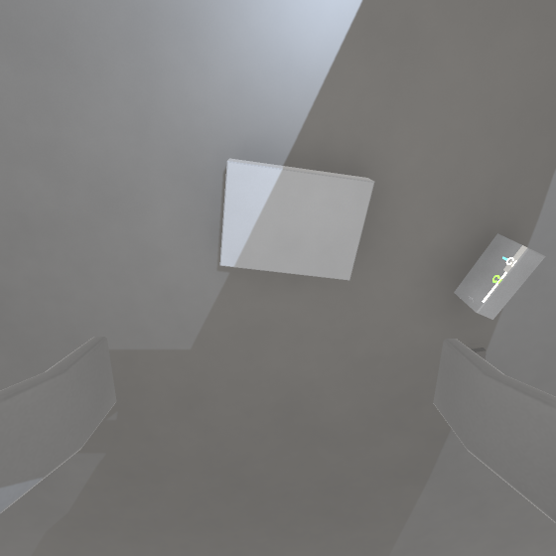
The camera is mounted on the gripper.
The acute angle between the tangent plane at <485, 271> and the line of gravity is 0 deg.
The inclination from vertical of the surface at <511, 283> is 90 deg.
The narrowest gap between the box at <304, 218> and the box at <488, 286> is 3.6 inches.
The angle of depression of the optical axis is 65 deg.
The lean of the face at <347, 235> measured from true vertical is 90 deg.
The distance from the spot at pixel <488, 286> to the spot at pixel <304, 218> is 5.5 inches.
